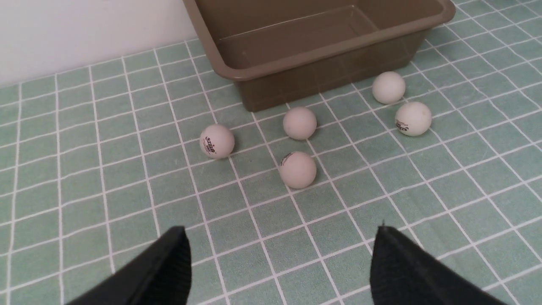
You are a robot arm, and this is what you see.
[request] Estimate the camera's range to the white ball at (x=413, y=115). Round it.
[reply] It's about 43 centimeters away.
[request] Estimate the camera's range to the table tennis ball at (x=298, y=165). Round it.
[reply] It's about 39 centimeters away.
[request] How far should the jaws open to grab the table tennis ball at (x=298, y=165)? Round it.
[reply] 4 centimeters
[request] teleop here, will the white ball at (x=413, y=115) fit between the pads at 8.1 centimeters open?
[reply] yes
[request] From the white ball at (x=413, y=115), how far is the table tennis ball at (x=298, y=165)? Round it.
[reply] My estimate is 15 centimeters.
